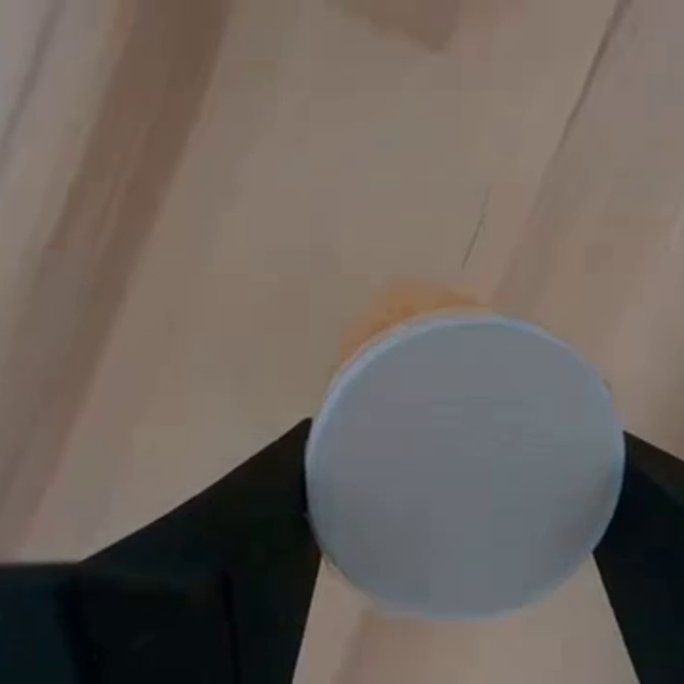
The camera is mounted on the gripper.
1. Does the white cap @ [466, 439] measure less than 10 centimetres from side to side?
Yes
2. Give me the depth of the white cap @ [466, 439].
Around 8.5 centimetres
